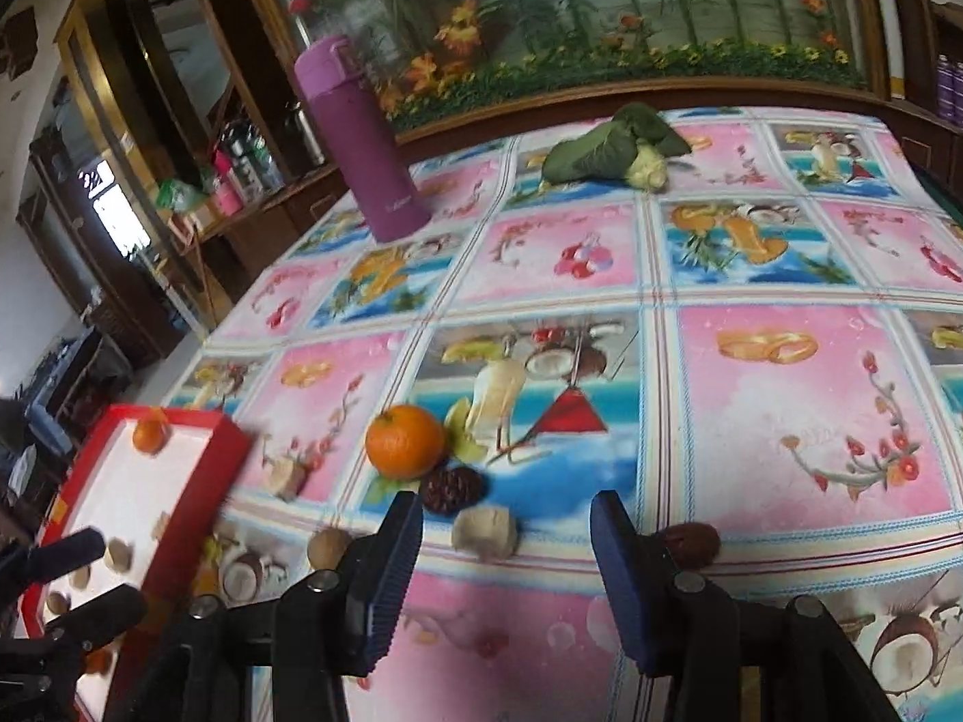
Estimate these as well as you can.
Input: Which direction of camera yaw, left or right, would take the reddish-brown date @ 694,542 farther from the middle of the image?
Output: left
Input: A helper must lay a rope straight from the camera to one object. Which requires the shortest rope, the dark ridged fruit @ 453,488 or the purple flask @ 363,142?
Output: the dark ridged fruit
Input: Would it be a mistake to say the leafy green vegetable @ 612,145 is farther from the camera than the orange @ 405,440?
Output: no
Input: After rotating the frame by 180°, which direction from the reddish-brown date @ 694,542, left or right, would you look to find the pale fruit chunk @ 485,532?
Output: right
